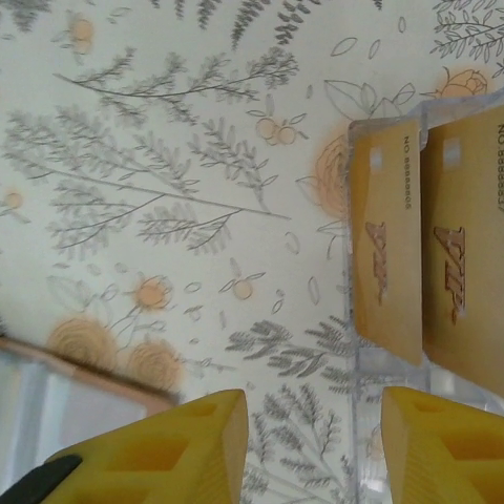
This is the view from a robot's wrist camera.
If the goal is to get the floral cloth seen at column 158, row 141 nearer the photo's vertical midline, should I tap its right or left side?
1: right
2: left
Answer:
2: left
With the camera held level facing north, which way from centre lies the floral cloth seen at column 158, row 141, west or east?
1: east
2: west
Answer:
2: west
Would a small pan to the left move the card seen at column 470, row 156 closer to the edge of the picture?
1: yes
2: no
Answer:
1: yes
